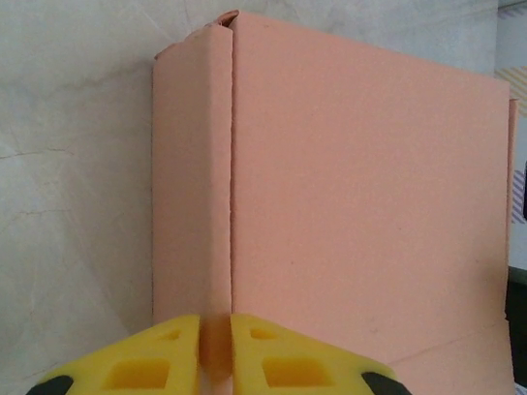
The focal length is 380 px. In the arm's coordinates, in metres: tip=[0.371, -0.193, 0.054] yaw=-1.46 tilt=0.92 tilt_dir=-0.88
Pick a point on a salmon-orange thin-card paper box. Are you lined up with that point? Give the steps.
Salmon-orange thin-card paper box: pixel (329, 169)
Going straight down, the gripper lands at: (128, 306)
Gap right in the image ≈ 0.033 m
Gap up in the image ≈ 0.041 m
Image right, in the arm's axes = (cos(yaw), sin(yaw)) = (cos(-1.46), sin(-1.46)) = (0.111, -0.994)
Image up, in the arm's axes = (-sin(yaw), cos(yaw)) = (0.994, 0.111)
Move = gap right · image right + gap up · image up = 0.033 · (0.111, -0.994) + 0.041 · (0.994, 0.111) = (0.044, -0.028) m
New position = tip + move = (0.371, -0.193) + (0.044, -0.028) = (0.415, -0.221) m
Distance to move = √(0.044² + (-0.028)²) = 0.052 m
Lined up (within 0.02 m)? 0.052 ≥ 0.02, so no
